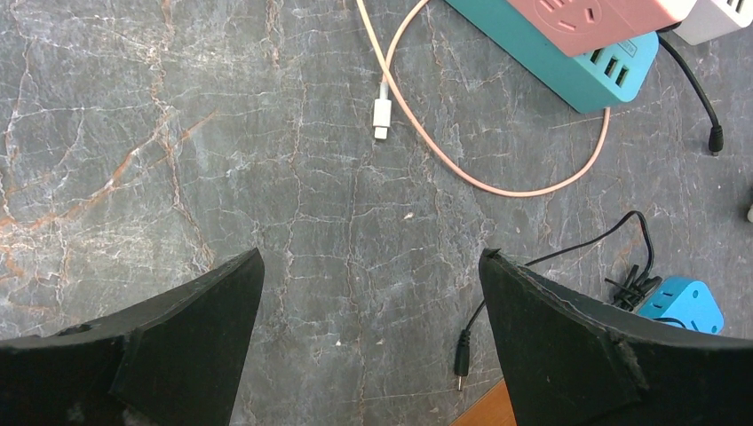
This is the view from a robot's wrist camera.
If the gripper swept sideways toward the teal power strip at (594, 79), which of its sides, right or left, would the gripper reach last, as seen from the camera?
Answer:
right
Suppose a gust pushed the teal power strip leftward in the camera's view. Would that bring it nearer to the black plug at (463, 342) side to side?
Answer:
yes
If you crop this photo from the top edge downward, is the black plug the last of the two to be cut away, compared with the teal power strip?
Answer:
yes
